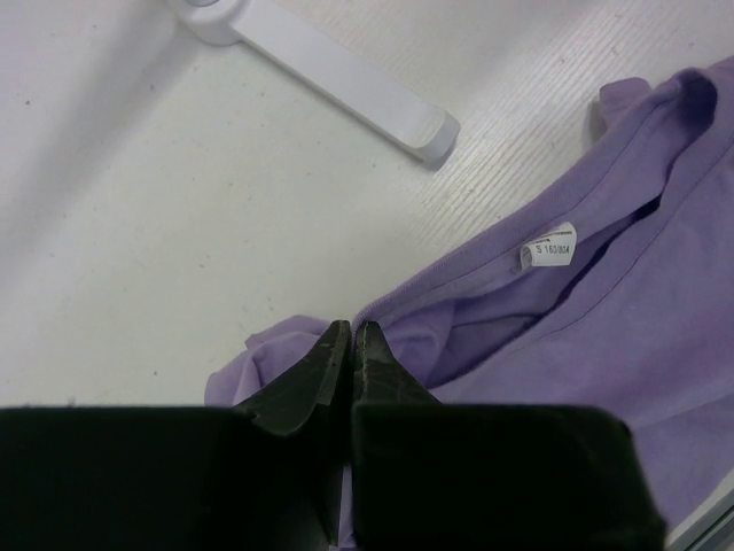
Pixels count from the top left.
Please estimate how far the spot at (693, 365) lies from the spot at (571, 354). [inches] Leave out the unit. 2.4
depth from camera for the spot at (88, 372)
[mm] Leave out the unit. 329
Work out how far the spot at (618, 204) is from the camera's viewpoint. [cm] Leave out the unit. 22.0
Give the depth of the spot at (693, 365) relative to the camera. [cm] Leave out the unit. 22.7
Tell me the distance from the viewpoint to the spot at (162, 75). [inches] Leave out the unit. 12.2
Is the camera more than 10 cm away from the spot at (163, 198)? yes
